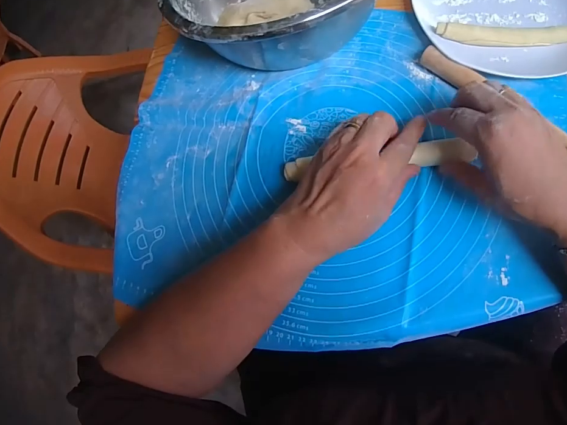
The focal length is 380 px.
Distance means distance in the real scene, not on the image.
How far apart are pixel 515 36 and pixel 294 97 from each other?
0.256m

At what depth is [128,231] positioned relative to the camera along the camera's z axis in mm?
389

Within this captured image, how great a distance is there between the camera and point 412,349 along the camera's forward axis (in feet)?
1.243

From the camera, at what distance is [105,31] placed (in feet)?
5.322

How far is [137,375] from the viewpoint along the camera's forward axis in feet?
0.862

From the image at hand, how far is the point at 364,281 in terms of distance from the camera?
1.026ft

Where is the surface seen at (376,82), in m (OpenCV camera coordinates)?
(0.095, -0.136, 0.366)

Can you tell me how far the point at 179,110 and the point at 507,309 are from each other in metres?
0.392

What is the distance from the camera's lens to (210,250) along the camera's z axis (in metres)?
0.361

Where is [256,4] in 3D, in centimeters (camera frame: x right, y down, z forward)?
(-4.0, -23.0, 37.7)

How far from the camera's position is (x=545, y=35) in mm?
306

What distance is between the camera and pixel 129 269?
1.229 feet

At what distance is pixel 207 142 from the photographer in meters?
0.395

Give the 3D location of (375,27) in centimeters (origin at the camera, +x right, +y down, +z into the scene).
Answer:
(10.2, -21.3, 38.6)

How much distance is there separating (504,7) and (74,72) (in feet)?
3.148
